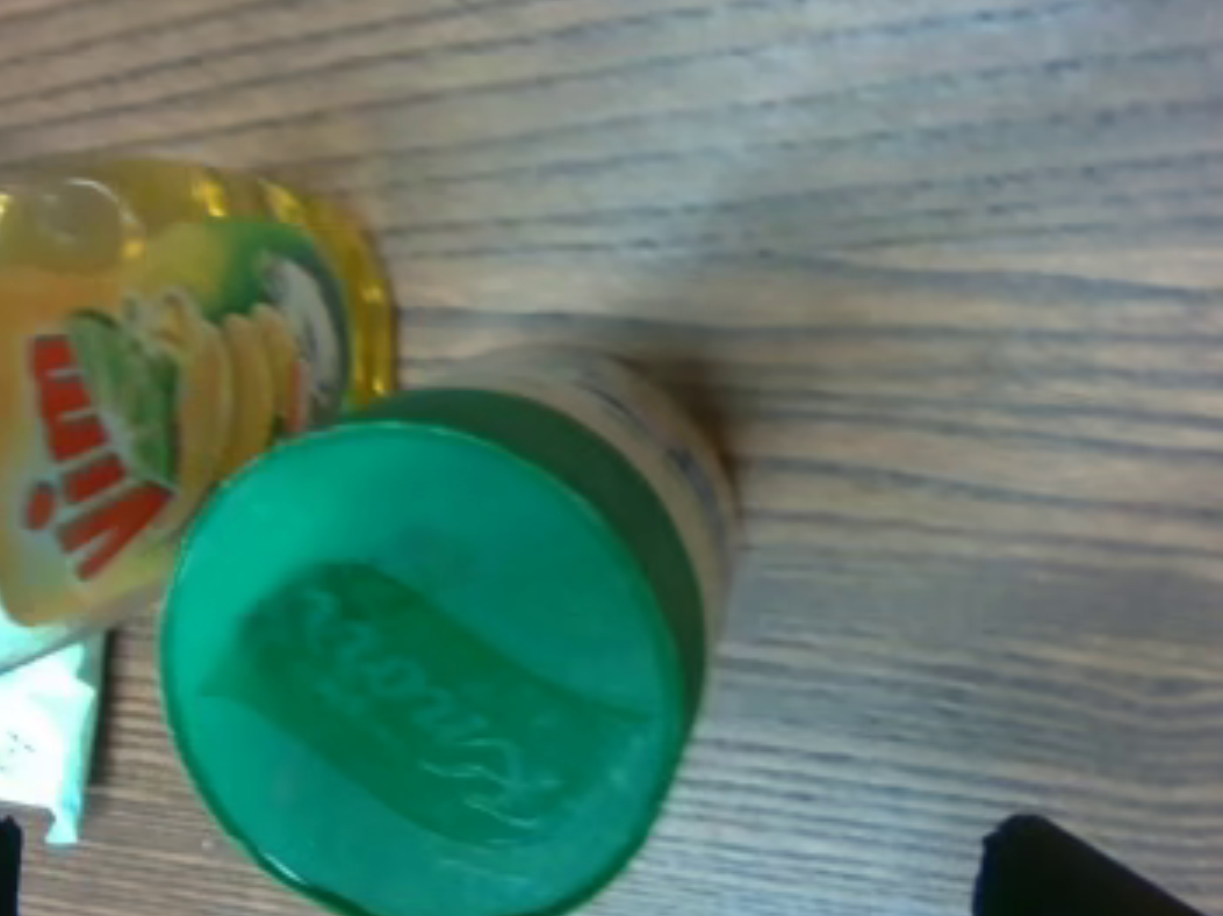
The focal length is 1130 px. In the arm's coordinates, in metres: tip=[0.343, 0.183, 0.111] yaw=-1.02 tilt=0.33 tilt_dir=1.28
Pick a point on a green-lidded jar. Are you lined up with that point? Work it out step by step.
Green-lidded jar: pixel (454, 576)
Going straight down, the gripper lands at: (595, 704)
Gap right in the picture: about -0.017 m
Gap up in the picture: about 0.014 m
Picture right, in the arm's axes = (cos(yaw), sin(yaw)) = (cos(-1.02), sin(-1.02)) = (0.523, -0.852)
Picture up, in the arm's axes = (-sin(yaw), cos(yaw)) = (0.852, 0.523)
Move = gap right * picture right + gap up * picture up = -0.017 * (0.523, -0.852) + 0.014 * (0.852, 0.523) = (0.003, 0.022) m
New position = tip + move = (0.343, 0.183) + (0.003, 0.022) = (0.346, 0.205) m
Distance to move = sqrt(0.003^2 + 0.022^2) = 0.022 m
Lined up (within 0.02 m)? 0.022 >= 0.02, so no
